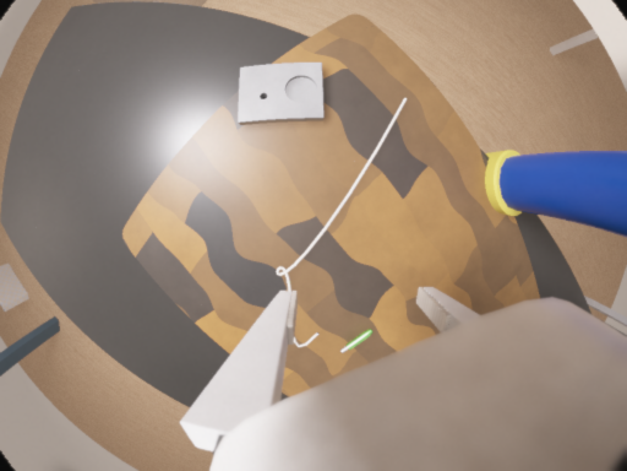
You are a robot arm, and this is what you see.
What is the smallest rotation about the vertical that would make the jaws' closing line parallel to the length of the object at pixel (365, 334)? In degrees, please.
About 41 deg
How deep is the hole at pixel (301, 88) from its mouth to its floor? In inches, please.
About 0.2 inches
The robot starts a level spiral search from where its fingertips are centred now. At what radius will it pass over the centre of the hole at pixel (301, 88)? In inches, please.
About 6.4 inches
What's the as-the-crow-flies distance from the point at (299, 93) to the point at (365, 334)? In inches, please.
About 11.3 inches
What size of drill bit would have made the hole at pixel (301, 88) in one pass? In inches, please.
About 1.3 inches
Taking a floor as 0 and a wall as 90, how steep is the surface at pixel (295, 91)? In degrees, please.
About 1 deg
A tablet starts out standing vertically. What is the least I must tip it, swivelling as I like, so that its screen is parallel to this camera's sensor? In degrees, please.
About 79 deg
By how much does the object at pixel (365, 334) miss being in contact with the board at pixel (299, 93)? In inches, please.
About 9.8 inches
